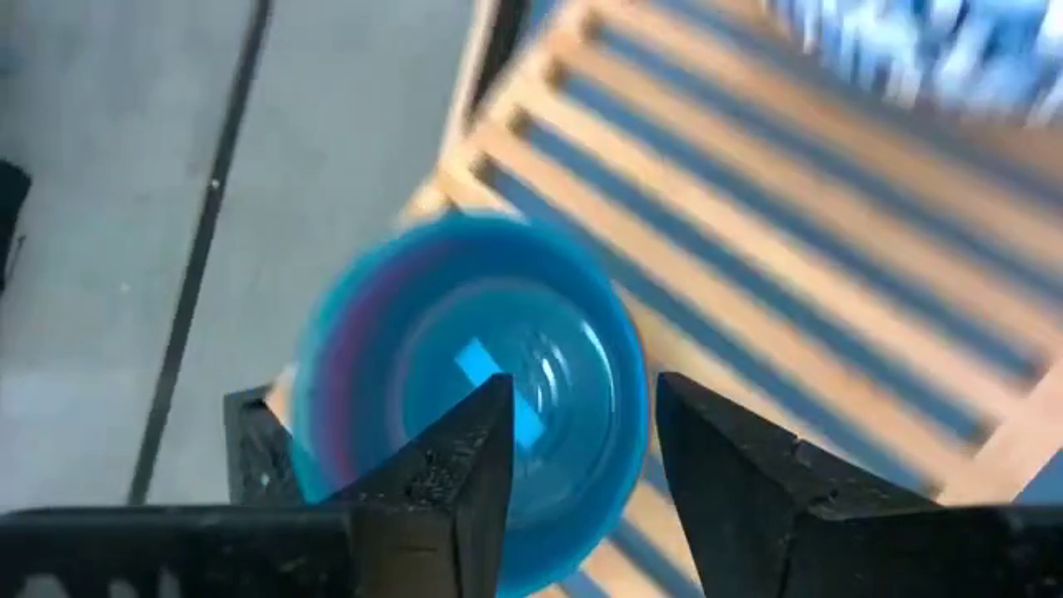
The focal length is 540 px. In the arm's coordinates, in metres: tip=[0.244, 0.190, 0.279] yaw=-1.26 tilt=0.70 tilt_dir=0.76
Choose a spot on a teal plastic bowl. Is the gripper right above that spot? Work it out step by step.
Teal plastic bowl: at (439, 369)
Going straight down, the gripper lands at: (638, 417)
Error right in the image: about -0.077 m
Error up in the image: about 0.021 m
Image right, in the arm's axes = (cos(yaw), sin(yaw)) = (cos(-1.26), sin(-1.26)) = (0.306, -0.952)
Image up, in the arm's axes = (-sin(yaw), cos(yaw)) = (0.952, 0.306)
Move = error right * image right + error up * image up = -0.077 * (0.306, -0.952) + 0.021 * (0.952, 0.306) = (-0.004, 0.080) m
Target = tip + move = (0.244, 0.190) + (-0.004, 0.080) = (0.240, 0.270) m
Length of the move = sqrt((-0.004)^2 + 0.080^2) = 0.080 m
Lined up (within 0.02 m)? 0.080 >= 0.02, so no
